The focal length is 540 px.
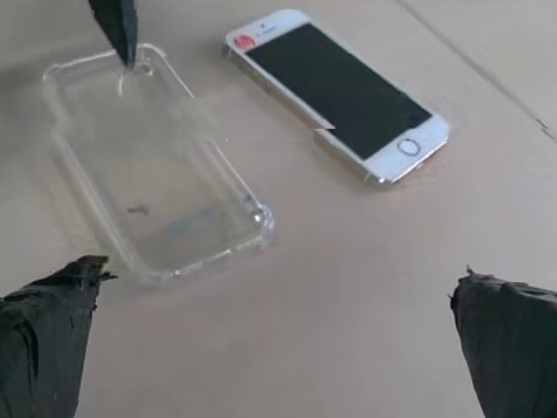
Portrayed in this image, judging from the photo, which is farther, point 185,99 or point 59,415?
point 185,99

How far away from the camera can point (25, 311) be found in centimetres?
7.0

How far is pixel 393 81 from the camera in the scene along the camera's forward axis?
0.952ft

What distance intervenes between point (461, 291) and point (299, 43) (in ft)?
0.71

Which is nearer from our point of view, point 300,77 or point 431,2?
point 300,77

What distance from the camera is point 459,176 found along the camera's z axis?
257mm

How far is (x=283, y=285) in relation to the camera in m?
0.21

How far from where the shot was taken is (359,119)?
0.27 meters

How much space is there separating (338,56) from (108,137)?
0.424 ft

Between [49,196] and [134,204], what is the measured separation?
1.35 inches

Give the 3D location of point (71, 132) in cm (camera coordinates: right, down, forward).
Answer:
(-9.1, -3.4, 23.2)

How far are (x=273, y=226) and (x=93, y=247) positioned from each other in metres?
0.07

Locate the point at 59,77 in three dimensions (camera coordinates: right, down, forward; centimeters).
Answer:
(-10.3, -6.2, 24.8)

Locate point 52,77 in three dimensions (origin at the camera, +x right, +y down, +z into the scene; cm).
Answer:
(-10.5, -6.2, 24.7)

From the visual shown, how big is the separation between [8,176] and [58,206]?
26 mm

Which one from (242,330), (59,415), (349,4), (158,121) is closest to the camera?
(59,415)

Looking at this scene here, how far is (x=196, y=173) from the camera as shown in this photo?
233mm

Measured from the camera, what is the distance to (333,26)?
0.31 m

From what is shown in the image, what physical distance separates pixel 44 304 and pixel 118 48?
0.18 meters

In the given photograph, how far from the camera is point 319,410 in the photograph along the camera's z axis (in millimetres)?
178

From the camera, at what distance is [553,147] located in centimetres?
28.0

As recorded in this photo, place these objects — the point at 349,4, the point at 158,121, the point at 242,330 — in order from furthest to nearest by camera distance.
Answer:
the point at 349,4 > the point at 158,121 > the point at 242,330

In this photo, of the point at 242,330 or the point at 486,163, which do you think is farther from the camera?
the point at 486,163
